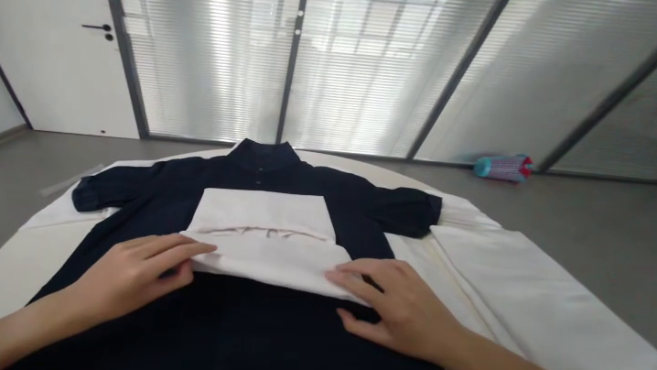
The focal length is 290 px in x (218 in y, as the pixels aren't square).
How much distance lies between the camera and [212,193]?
1.625 ft

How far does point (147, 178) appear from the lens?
0.512 metres

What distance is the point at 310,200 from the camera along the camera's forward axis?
20.90 inches

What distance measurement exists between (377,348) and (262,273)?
0.584 ft

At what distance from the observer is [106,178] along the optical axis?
494 mm

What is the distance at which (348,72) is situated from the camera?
6781 millimetres

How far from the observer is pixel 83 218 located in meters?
0.390

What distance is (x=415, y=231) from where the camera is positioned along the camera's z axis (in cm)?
53.1

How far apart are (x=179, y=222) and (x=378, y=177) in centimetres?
43.2

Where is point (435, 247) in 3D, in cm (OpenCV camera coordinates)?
(16.2, 13.0, 50.3)

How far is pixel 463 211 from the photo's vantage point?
0.622 m

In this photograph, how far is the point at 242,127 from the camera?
17.217 ft

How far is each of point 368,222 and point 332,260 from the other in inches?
7.09

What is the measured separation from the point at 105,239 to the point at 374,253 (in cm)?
39.9

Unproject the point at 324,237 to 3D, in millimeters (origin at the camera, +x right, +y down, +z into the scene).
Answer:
(-9, 105, 448)

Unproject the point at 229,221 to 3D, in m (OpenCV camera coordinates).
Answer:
(-0.156, 0.076, 0.435)

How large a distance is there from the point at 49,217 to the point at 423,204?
2.132 ft

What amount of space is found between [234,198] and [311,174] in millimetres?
205
